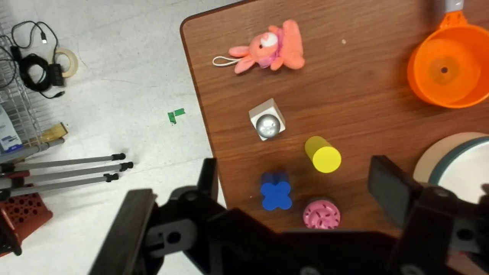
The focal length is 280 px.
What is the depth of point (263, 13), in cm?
33.8
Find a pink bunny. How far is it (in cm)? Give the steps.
Pixel: (274, 50)
Endpoints: (241, 59), (302, 42)
Apparent size = √((302 - 241)² + (59 - 42)²) = 63 px
Real size ≈ 7.4 cm
Distance from the camera = focal length · real size / apparent size = 280 · 7.4 / 63 = 32.9 cm
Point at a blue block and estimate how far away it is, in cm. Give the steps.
Pixel: (276, 185)
Endpoints: (274, 173), (277, 207)
Apparent size = √((277 - 274)² + (207 - 173)²) = 34 px
Real size ≈ 4.4 cm
Distance from the camera = focal length · real size / apparent size = 280 · 4.4 / 34 = 36.2 cm
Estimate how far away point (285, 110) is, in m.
0.361
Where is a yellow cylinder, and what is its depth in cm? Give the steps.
Pixel: (325, 156)
Endpoints: (313, 163), (331, 145)
Apparent size = √((331 - 313)² + (163 - 145)²) = 25 px
Real size ≈ 2.8 cm
Distance from the camera = focal length · real size / apparent size = 280 · 2.8 / 25 = 31.4 cm
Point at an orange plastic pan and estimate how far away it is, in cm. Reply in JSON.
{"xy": [449, 61], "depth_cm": 32.6}
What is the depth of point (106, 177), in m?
1.159
